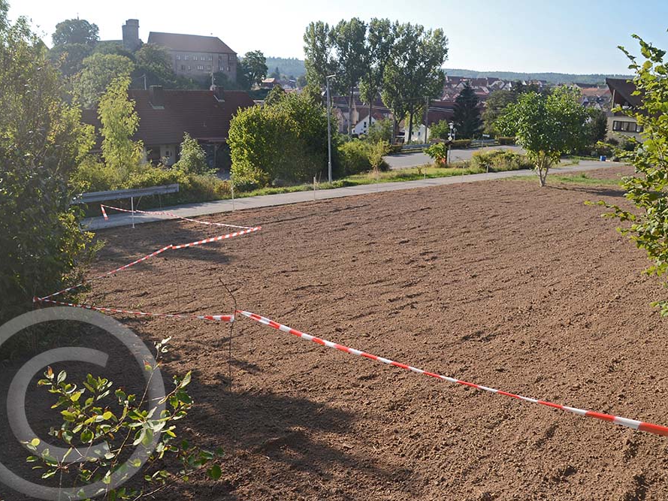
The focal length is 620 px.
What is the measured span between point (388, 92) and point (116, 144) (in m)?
53.2

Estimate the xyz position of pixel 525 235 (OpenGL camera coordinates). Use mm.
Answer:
(4731, 371, -15400)

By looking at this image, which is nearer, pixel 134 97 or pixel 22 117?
pixel 22 117

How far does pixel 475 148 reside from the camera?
6239 cm

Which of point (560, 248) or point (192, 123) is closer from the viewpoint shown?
point (560, 248)

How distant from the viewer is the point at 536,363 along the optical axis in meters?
7.47

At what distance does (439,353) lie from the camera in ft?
25.6

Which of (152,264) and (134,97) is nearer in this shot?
(152,264)

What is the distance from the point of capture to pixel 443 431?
5923 mm

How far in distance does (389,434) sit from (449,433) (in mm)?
566

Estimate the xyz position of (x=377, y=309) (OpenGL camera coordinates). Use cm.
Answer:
(67, -91, -962)

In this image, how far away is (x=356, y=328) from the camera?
8741mm

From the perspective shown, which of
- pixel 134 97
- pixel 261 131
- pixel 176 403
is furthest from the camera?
pixel 134 97

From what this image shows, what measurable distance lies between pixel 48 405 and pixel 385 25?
238 ft

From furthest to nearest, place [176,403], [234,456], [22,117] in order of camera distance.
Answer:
[22,117]
[234,456]
[176,403]

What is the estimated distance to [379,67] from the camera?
75.0 metres

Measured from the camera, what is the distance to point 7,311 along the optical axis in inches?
301

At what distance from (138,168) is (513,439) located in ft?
71.0

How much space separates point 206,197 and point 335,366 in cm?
1542

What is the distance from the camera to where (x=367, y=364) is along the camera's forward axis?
297 inches

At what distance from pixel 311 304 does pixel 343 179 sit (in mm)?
19699

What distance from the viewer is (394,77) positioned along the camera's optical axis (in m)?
73.2

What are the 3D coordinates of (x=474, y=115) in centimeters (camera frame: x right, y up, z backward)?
(1687, 1624, -7489)
